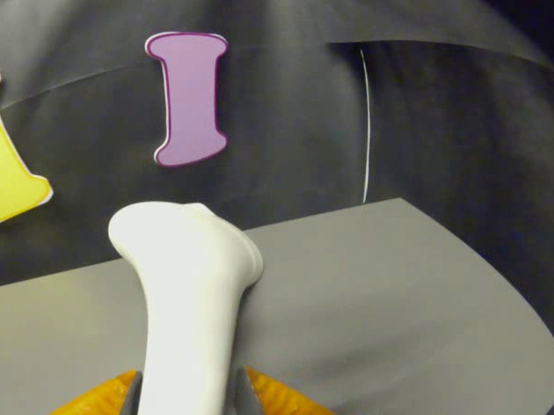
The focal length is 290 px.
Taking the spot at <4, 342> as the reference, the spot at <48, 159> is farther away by 9.7 inches.
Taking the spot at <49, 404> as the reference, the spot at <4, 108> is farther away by 7.9 inches.
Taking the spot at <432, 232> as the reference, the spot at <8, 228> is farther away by 2.8 inches.
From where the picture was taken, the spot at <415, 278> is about 8.6 inches away.
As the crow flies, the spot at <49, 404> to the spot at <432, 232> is 14.9 inches.
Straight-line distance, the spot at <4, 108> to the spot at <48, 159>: 5.6 inches.
